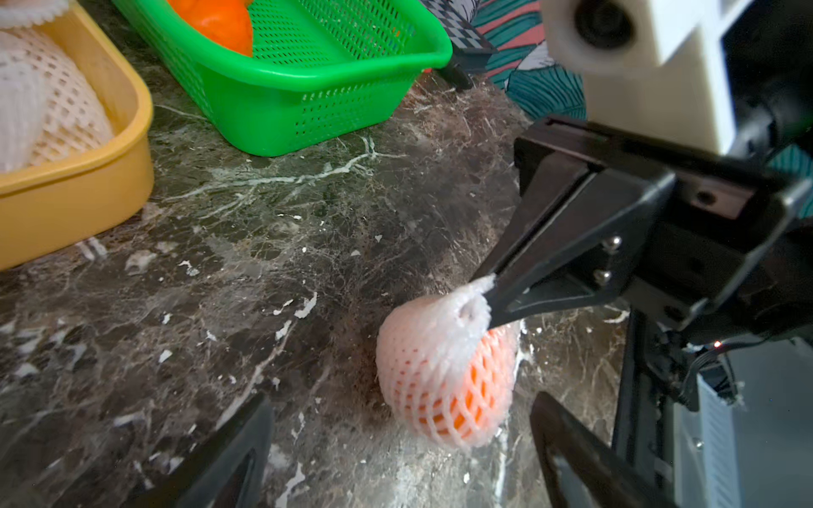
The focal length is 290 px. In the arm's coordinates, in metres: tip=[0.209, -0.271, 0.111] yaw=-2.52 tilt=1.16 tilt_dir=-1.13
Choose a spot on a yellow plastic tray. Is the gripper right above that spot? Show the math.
Yellow plastic tray: at (66, 200)
Spot straight below the gripper: (335, 438)
Offset right in the image ≈ -0.148 m
Offset up in the image ≈ 0.078 m
Image right, in the arm's axes = (cos(yaw), sin(yaw)) = (cos(-2.52), sin(-2.52)) = (-0.813, -0.582)
Image up, in the arm's axes = (-sin(yaw), cos(yaw)) = (0.582, -0.813)
Move = offset right * image right + offset up * image up = -0.148 * (-0.813, -0.582) + 0.078 * (0.582, -0.813) = (0.166, 0.023) m
New position = tip + move = (0.209, -0.271) + (0.166, 0.023) = (0.375, -0.248) m
Distance to move = sqrt(0.166^2 + 0.023^2) = 0.168 m
Lined up (within 0.02 m)? 0.168 >= 0.02, so no
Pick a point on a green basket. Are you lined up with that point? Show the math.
Green basket: at (354, 76)
Spot straight below the gripper: (335, 438)
Offset right in the image ≈ -0.036 m (as if seen from straight overhead; perspective puts the point's pixel right of the landing spot)
Offset up in the image ≈ 0.189 m
Image right, in the arm's axes = (cos(yaw), sin(yaw)) = (cos(-2.52), sin(-2.52)) = (-0.813, -0.582)
Image up, in the arm's axes = (-sin(yaw), cos(yaw)) = (0.582, -0.813)
Move = offset right * image right + offset up * image up = -0.036 * (-0.813, -0.582) + 0.189 * (0.582, -0.813) = (0.139, -0.133) m
New position = tip + move = (0.209, -0.271) + (0.139, -0.133) = (0.348, -0.404) m
Distance to move = sqrt(0.139^2 + (-0.133)^2) = 0.192 m
Lined up (within 0.02 m)? 0.192 >= 0.02, so no
